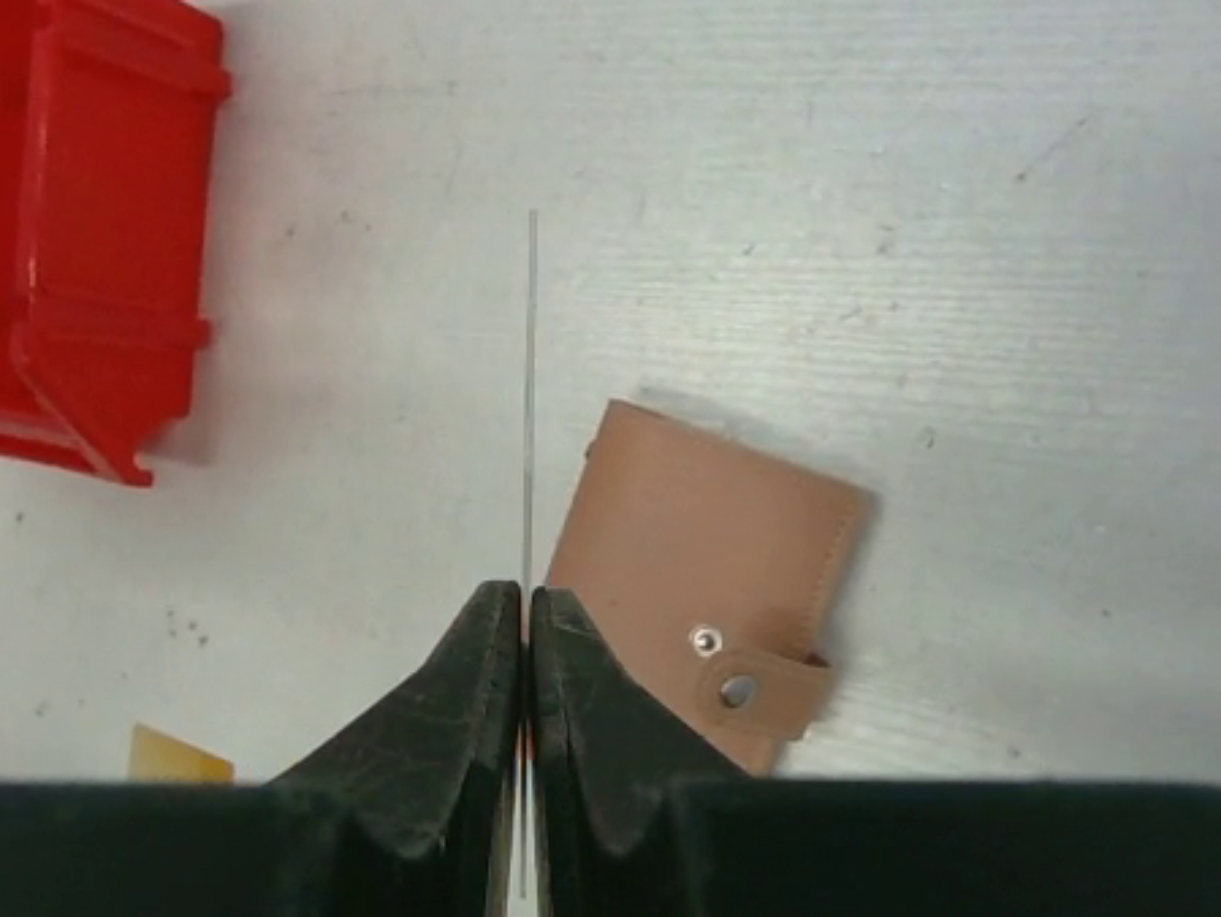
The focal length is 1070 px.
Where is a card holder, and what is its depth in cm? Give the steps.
Pixel: (704, 546)
Edges: (559, 537), (818, 634)
Apparent size = √((818 − 559)² + (634 − 537)²) = 277 px
True size ≈ 7.7 cm
Depth = focal length × true size / apparent size = 1070 × 7.7 / 277 = 29.7 cm
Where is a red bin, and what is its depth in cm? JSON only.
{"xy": [36, 207], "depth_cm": 32.1}
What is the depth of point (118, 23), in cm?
34.0
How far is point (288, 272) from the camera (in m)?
0.375
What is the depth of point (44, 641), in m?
0.441
